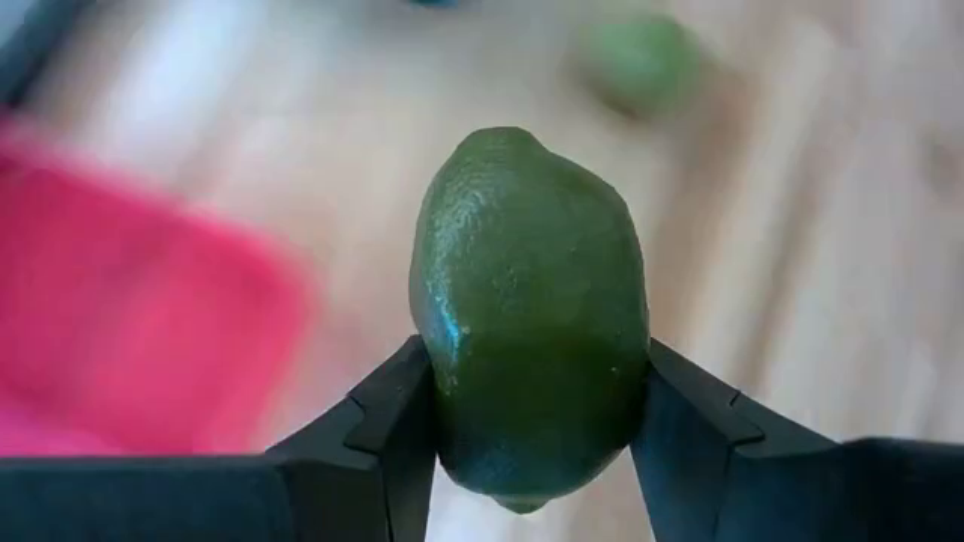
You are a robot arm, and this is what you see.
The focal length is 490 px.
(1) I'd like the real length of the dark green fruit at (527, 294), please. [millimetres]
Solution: 70 mm
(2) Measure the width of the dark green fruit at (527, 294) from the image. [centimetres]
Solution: 4.1 cm
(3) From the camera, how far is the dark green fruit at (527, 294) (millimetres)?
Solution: 81 mm
